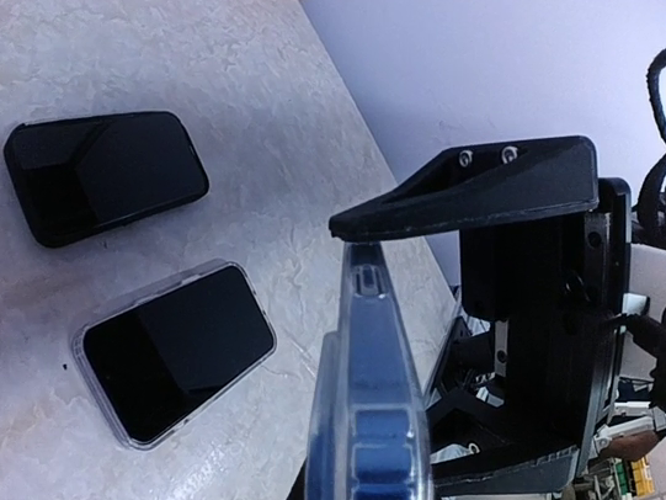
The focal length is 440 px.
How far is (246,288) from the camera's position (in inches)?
12.57

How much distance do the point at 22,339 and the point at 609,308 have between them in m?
0.258

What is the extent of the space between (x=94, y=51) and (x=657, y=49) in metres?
0.794

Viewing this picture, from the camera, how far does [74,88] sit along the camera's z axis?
253mm

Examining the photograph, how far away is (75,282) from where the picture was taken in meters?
0.216

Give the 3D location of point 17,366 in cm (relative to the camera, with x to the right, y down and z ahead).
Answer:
(-15.6, 5.8, 17.1)

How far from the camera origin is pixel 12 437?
154 mm

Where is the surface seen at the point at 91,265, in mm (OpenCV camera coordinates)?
(-142, 10, 229)

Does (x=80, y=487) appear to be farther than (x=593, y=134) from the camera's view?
No

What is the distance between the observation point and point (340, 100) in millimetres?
654

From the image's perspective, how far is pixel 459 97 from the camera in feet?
2.323

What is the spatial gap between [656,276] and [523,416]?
77 millimetres

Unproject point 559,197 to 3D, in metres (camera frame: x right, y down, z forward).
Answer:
(0.064, -0.015, 0.112)

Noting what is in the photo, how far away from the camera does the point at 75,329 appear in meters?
0.206

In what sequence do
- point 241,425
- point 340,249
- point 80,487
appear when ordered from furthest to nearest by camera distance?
point 340,249, point 241,425, point 80,487

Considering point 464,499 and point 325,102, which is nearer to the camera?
point 464,499

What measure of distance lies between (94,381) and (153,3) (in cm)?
34.9

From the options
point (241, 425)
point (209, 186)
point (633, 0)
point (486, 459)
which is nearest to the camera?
point (486, 459)

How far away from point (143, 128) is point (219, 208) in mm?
90

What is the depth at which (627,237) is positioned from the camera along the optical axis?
12.4 centimetres

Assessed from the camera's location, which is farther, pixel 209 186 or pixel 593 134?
pixel 593 134

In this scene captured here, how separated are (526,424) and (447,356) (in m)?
0.469

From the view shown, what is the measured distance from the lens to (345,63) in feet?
2.535
